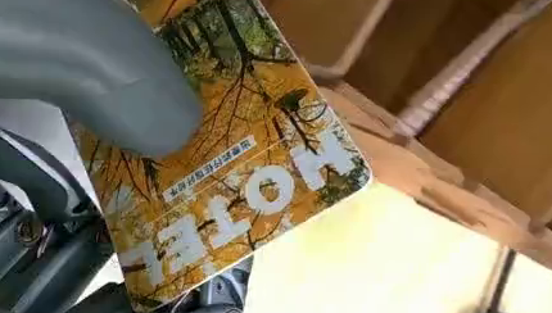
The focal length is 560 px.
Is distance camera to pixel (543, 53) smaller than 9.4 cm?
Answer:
No.
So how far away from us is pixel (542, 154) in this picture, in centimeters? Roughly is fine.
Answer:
About 19 cm.
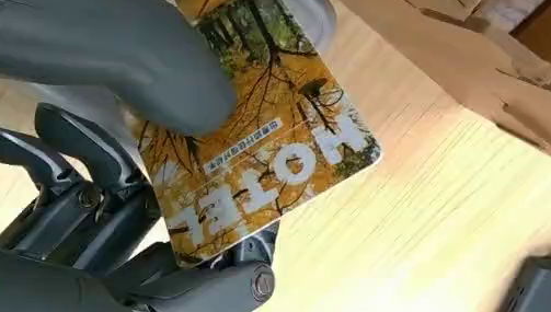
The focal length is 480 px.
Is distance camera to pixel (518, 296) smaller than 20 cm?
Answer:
No.
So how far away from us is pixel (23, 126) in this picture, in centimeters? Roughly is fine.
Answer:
About 17 cm.
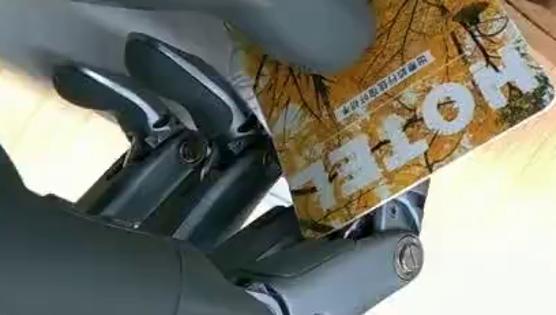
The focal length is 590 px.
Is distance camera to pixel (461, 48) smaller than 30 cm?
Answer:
Yes.
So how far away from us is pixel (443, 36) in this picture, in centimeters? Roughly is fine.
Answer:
About 11 cm.
